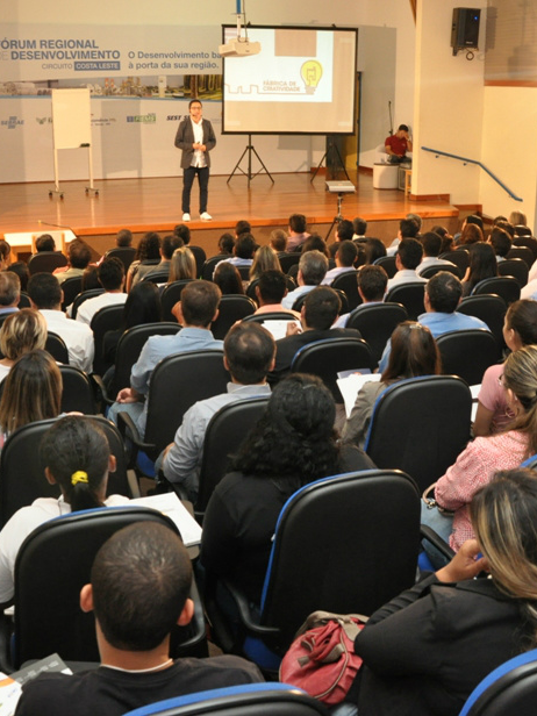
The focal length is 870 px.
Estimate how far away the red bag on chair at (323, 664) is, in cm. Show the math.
Edge pixels: (358, 614), (316, 699)
Real span: about 21.5 cm
Span in the image = sqrt((358 - 316)^2 + (699 - 614)^2) = 95 px
Distance = focal length * real span / span in the image = 870 * 21.5 / 95 = 196.9 cm
